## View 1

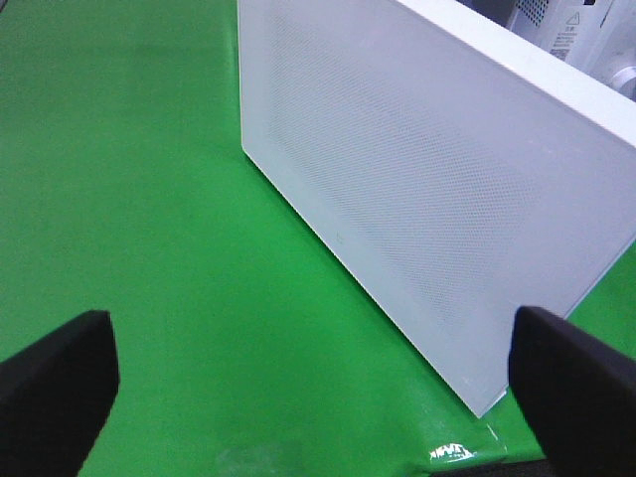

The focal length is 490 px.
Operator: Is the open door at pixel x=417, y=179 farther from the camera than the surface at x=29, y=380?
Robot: yes
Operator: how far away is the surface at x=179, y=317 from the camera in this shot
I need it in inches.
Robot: The surface at x=179, y=317 sits about 16.3 in away.
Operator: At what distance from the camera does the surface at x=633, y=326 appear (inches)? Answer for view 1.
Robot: The surface at x=633, y=326 sits about 17.1 in away.
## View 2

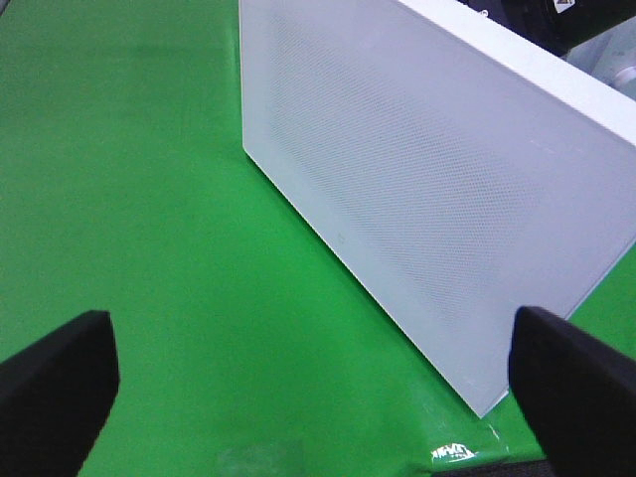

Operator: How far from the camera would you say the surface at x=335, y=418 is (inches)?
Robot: Looks like 14.3 in.
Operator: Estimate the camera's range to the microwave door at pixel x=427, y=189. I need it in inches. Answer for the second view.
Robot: Its depth is about 12.0 in.
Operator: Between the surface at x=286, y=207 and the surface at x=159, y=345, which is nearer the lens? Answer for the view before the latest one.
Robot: The nearer one is the surface at x=159, y=345.
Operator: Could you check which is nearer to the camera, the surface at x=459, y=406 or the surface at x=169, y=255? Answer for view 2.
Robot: The surface at x=459, y=406, by the look of it.
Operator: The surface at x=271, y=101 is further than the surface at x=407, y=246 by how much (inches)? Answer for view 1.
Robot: The gap is 3.7 in.
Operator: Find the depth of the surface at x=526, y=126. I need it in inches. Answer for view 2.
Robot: The camera is 9.0 in from the surface at x=526, y=126.
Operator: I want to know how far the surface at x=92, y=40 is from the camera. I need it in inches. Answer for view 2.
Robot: Around 27.3 in.
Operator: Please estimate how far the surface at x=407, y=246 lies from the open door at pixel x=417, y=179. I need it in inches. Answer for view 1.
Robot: About 2.3 in, straight-line.
